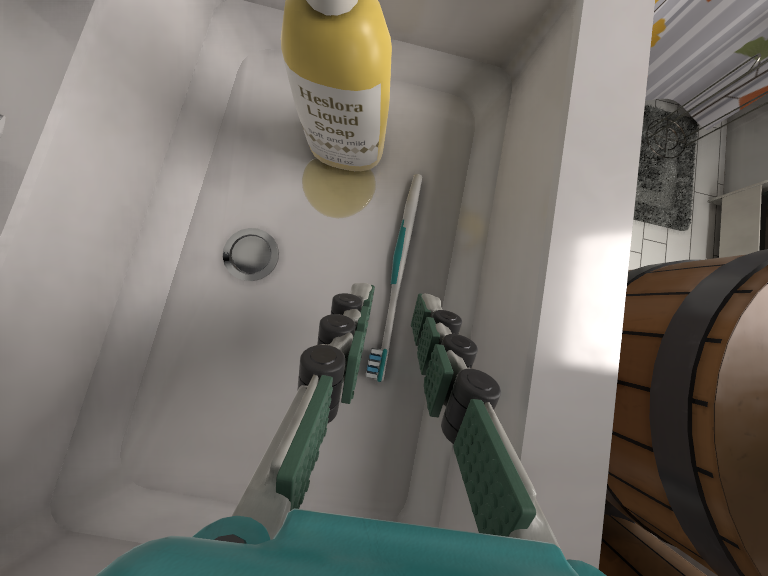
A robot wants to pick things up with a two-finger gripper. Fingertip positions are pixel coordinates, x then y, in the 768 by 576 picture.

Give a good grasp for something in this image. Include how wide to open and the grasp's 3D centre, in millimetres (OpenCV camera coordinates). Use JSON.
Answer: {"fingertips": [[376, 254], [420, 277]], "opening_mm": 45, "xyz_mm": [13, -20, 248]}

